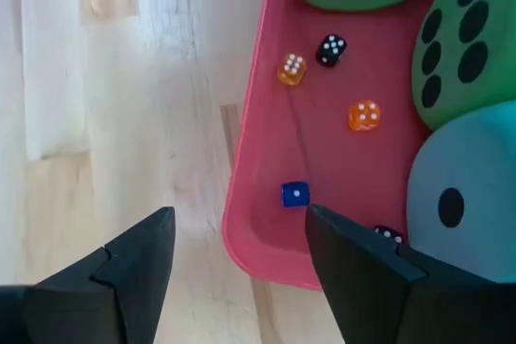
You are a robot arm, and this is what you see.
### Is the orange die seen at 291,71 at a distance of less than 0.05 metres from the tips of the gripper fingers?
no

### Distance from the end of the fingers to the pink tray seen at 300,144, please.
0.095 metres

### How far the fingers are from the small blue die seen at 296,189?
0.074 metres

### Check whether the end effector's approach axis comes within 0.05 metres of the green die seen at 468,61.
no

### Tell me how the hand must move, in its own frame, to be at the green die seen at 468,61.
right by 0.100 metres / up by 0.053 metres / forward by 0.048 metres

